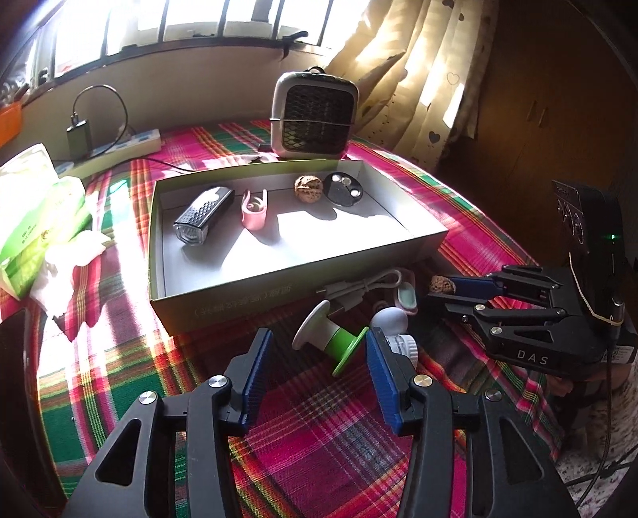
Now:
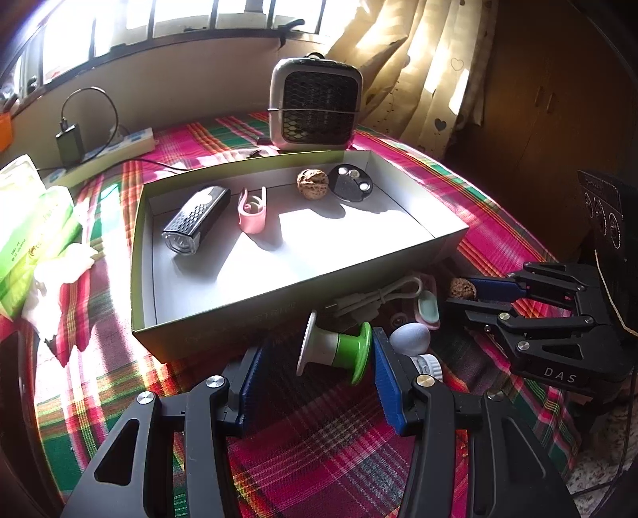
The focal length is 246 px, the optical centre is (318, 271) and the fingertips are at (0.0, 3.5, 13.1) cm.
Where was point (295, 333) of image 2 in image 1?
[289, 315]
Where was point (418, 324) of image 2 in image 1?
[397, 309]
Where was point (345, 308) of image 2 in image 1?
[333, 294]
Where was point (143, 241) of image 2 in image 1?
[156, 230]
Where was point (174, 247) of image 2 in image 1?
[183, 237]
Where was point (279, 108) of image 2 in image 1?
[280, 118]
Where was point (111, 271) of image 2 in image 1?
[121, 257]
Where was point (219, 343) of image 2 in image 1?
[222, 319]
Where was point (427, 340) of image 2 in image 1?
[405, 323]
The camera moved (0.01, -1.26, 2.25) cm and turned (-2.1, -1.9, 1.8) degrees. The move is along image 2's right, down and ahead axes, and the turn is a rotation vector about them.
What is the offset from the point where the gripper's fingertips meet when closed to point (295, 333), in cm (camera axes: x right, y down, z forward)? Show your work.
Match in image 1: (289, 315)
Lens distortion: small
Corrected for the turn = (289, 315) rotated by (2.1, 1.9, -1.8) degrees = (299, 306)
Parallax in y = 306 - 333 = -27 px
Pixels from centre = 306 - 271 = 35 px
Depth = (focal length * move down - pixels from centre * move ahead) / parallax = (246 * (-1.26) - 35 * 2.25) / (-27) = (-309.96 - 78.75) / (-27) = -388.71 / (-27) = 14.4 cm
Right of the camera = (x - centre x) * depth / focal length = (295 - 318) * 14.4 / 246 = -1.3 cm
Down from the camera = (y - centre y) * depth / focal length = (333 - 271) * 14.4 / 246 = 3.6 cm
From the fingertips = (right, down, depth) - fingertips = (-1.3, 3.6, 14.4) - (0.0, 3.5, 13.1) = (-1.3, 0.1, 1.3) cm
If I closed now, would that point be between the fingertips? maybe
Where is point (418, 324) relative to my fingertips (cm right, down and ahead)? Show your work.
Match in image 1: (397, 309)
Lens distortion: too large to triangulate
Depth: about 12.4 cm
Right of the camera: about 5.4 cm
Down from the camera: about 2.9 cm
From the fingertips = (right, down, depth) - fingertips = (5.4, 2.9, 12.4) - (0.0, 3.5, 13.1) = (5.4, -0.6, -0.7) cm
If I closed now, would that point be between the fingertips? no
